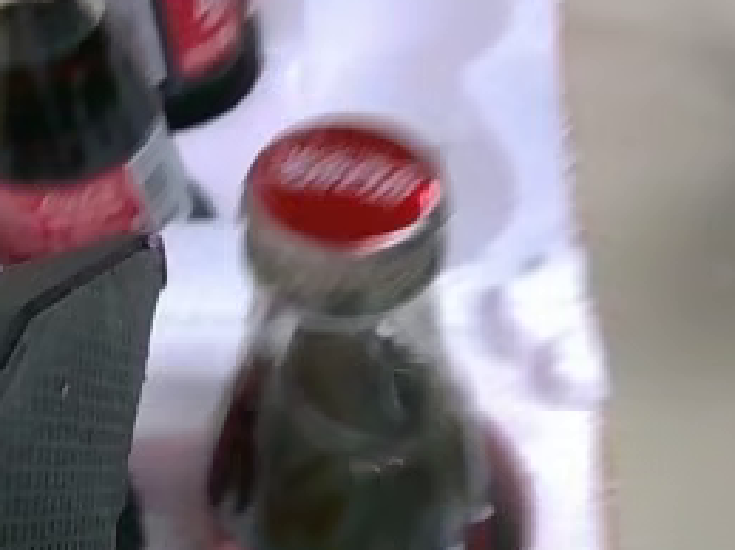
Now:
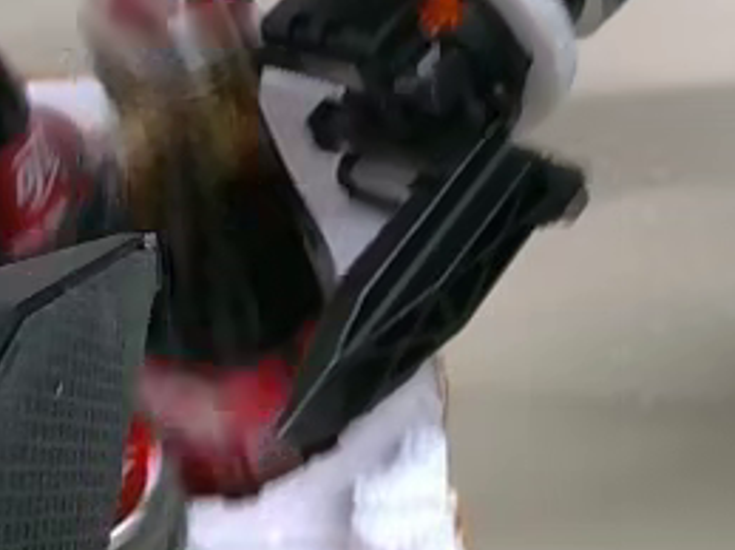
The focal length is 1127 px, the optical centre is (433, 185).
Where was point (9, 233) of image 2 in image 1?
[187, 44]
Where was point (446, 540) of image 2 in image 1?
[585, 334]
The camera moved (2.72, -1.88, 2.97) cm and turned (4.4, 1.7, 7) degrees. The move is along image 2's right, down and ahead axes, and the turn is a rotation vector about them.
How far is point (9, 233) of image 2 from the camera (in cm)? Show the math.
In image 1: (187, 44)
Lens distortion: small
Without the rotation = (187, 44) rotated by (-4.4, -1.7, -7) degrees = (143, 163)
Parallax in x = 143 - 9 = 134 px
Pixels from centre = 143 - 433 = -290 px
Depth = (focal length * move right - pixels from centre * move ahead) / parallax = (1127 * 2.72 - (-290) * 2.97) / 134 = (3065.44 - (-861.3)) / 134 = 3926.74 / 134 = 29.3 cm
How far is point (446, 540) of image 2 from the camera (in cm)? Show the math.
In image 1: (585, 334)
Lens distortion: small
Without the rotation = (585, 334) rotated by (-4.4, -1.7, -7) degrees = (575, 404)
Parallax in y = 404 - 540 = -136 px
Pixels from centre = 404 - 185 = 219 px
Depth = (focal length * move down - pixels from centre * move ahead) / parallax = (1127 * (-1.88) - 219 * 2.97) / (-136) = (-2118.76 - 650.43) / (-136) = -2769.19 / (-136) = 20.4 cm
